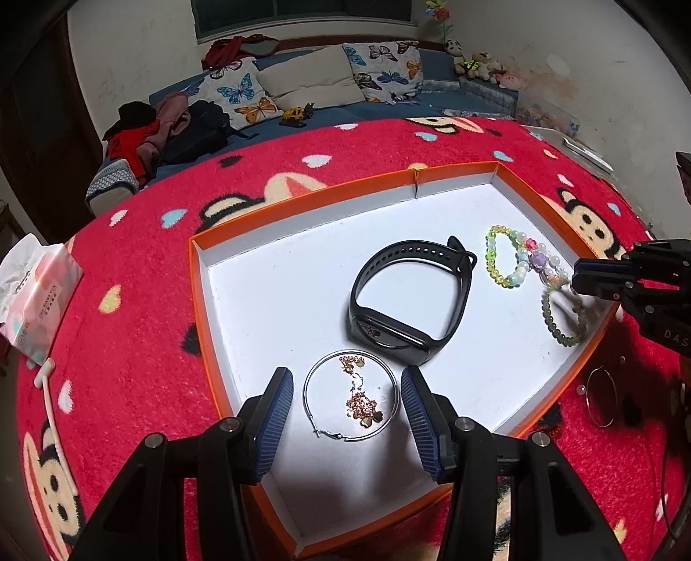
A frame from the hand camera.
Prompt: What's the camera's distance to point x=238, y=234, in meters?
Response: Estimated at 0.178 m.

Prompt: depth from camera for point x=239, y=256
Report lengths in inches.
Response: Roughly 7.4 in.

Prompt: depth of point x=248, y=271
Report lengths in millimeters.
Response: I'd estimate 180 mm.

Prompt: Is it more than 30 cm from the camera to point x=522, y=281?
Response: No

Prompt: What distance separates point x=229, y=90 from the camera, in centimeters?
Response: About 112.2 cm from the camera.

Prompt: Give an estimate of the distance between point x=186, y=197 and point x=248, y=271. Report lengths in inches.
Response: Around 6.2 in.

